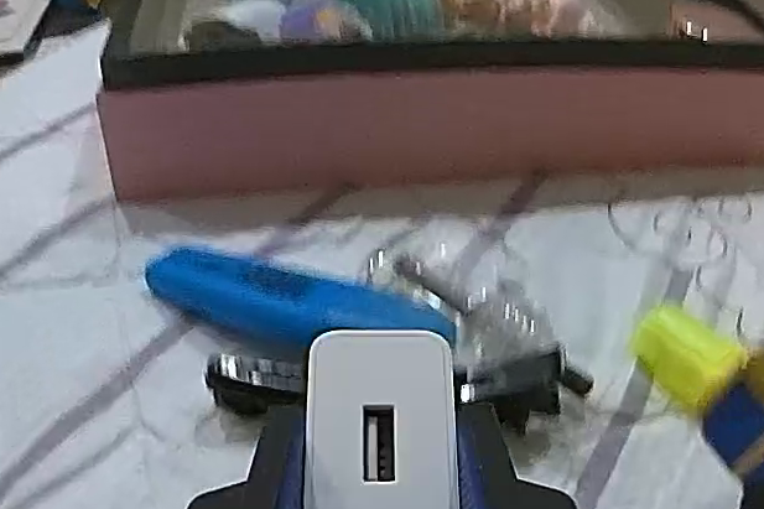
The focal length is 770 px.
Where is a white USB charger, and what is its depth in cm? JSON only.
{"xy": [379, 390], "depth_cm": 11.3}
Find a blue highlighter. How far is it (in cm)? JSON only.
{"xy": [263, 301], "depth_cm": 20.7}
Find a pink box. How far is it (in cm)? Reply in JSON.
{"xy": [640, 99], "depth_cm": 28.1}
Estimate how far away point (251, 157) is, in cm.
27.2
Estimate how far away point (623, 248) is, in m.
0.260
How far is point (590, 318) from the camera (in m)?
0.233
